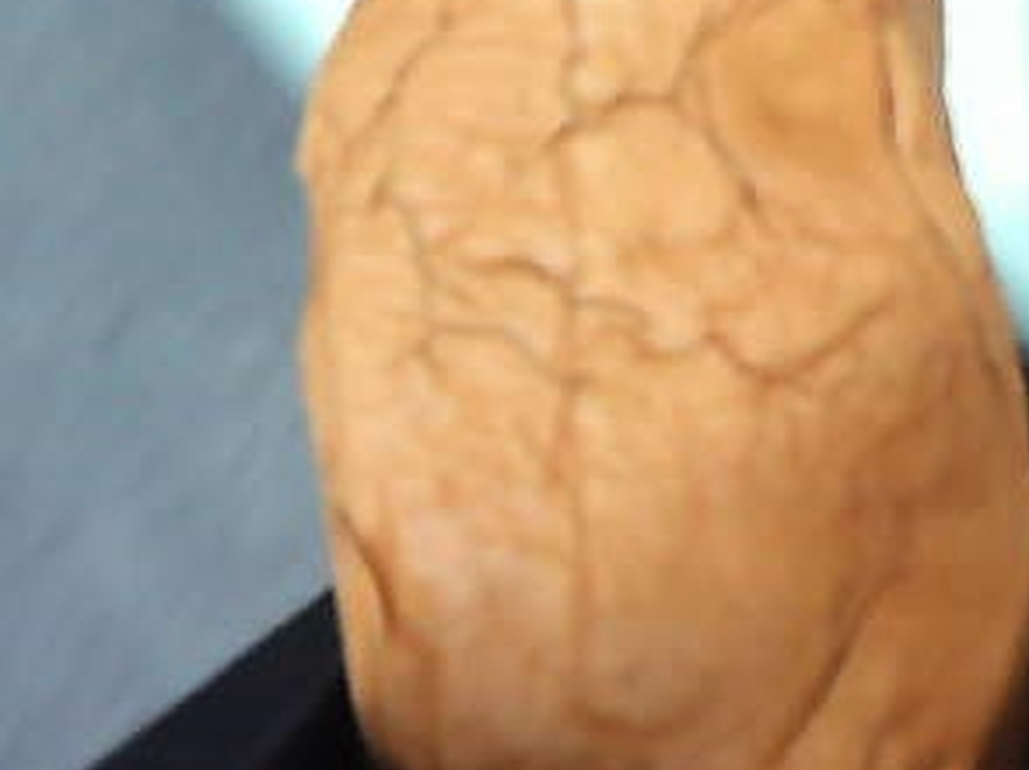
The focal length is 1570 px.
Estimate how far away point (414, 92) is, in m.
0.104
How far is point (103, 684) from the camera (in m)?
0.319
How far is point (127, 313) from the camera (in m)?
0.339
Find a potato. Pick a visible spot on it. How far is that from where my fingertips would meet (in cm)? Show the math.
Where the fingertips would meet: pixel (712, 601), depth ≈ 12.3 cm
Potato: pixel (659, 348), depth ≈ 9.5 cm
Forward = object depth − fingertip depth = 9.5 − 12.3 = -2.8 cm
Right of the fingertips ≈ -0.3 cm
Down from the fingertips ≈ -2.2 cm
Straight-line distance = √(forward² + right² + down²) = √((-2.8)² + (-0.3)² + (-2.2)²) = 3.6 cm
